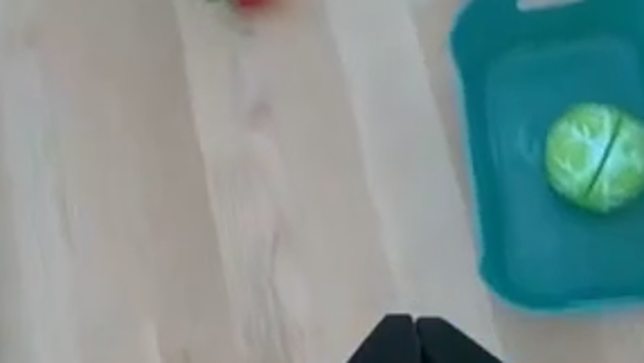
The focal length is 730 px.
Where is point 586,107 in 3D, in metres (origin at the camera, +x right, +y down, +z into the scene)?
(0.125, -0.035, 0.341)

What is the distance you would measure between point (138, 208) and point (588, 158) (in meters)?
0.260

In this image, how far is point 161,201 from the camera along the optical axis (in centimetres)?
44.0

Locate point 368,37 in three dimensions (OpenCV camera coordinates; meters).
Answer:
(0.027, -0.082, 0.425)

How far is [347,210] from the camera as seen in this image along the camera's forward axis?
40.4cm

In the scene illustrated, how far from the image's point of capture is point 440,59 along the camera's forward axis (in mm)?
409

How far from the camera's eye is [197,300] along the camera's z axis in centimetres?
41.8

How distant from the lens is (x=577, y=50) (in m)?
0.384

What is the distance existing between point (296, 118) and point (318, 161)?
3.0cm

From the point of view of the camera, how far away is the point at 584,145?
1.085ft

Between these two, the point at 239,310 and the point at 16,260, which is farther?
the point at 16,260

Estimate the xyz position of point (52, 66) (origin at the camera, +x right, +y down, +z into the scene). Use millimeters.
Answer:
(-174, -74, 486)

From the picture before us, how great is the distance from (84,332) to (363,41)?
0.237 metres

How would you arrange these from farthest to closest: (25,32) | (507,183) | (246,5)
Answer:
(25,32) > (246,5) > (507,183)

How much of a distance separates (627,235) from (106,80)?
323 mm

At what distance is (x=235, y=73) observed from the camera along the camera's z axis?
44.5 cm

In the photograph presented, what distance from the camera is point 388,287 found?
15.24 inches

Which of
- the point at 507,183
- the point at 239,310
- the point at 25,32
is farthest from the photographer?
the point at 25,32

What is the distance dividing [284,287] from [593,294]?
6.43 inches

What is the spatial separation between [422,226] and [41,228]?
9.41 inches

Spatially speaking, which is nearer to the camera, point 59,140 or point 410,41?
point 410,41

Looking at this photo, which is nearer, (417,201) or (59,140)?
(417,201)

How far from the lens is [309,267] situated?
15.87 inches
